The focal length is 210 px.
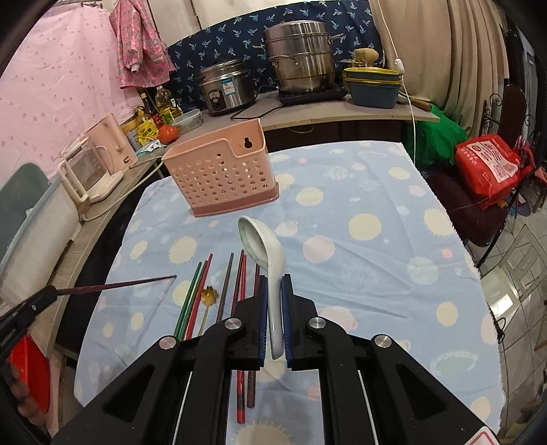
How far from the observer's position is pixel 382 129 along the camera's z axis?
70.3 centimetres

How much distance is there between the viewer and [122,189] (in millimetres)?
535

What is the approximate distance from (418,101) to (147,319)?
106.3 cm

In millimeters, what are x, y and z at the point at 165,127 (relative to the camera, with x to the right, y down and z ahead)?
(-515, -483, 822)

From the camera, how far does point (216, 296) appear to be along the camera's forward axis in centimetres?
28.6

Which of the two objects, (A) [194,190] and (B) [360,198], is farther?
(A) [194,190]

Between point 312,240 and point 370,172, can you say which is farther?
point 370,172

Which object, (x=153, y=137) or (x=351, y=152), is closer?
(x=351, y=152)

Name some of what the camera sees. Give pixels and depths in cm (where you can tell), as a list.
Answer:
- pink basket [222,175]: 35.5 cm
- white spoon [263,253]: 14.2 cm
- dark red chopstick [116,285]

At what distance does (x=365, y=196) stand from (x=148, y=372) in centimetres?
38.0

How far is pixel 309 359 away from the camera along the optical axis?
0.199ft

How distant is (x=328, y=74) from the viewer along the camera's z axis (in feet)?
2.22

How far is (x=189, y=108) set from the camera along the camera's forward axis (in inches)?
45.29

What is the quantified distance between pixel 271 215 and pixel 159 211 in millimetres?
316

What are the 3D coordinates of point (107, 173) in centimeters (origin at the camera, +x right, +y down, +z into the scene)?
(-61.4, -21.0, 57.9)

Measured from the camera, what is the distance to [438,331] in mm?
174

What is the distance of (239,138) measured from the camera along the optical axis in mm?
364

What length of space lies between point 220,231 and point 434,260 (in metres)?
0.35
